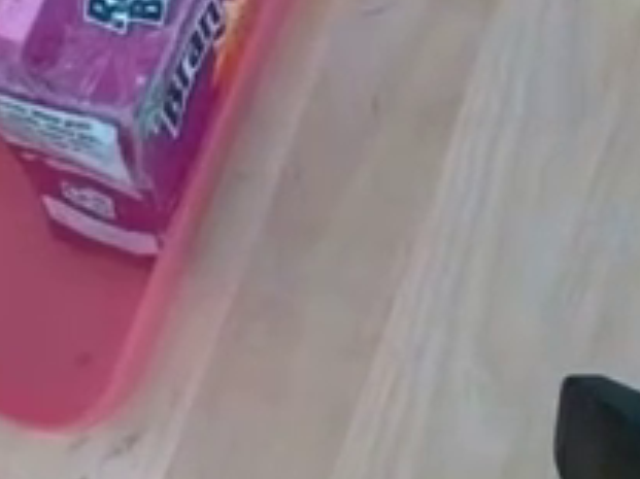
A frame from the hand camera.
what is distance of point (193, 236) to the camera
0.321 meters.

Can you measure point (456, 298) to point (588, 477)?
0.216 meters.

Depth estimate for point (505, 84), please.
0.340 meters.

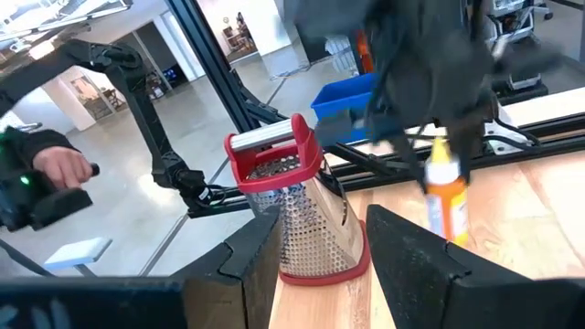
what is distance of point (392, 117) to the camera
0.235 meters.

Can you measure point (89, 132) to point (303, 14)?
5.799 meters.

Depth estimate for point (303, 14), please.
0.175 meters.

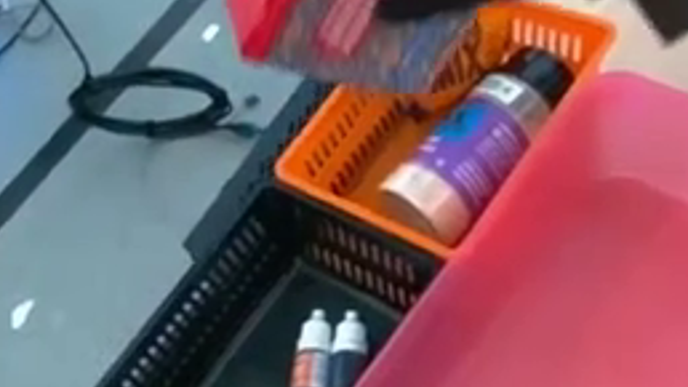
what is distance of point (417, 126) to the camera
0.496 meters.

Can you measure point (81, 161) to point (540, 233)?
1.468 meters.

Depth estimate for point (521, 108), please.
0.436 meters.

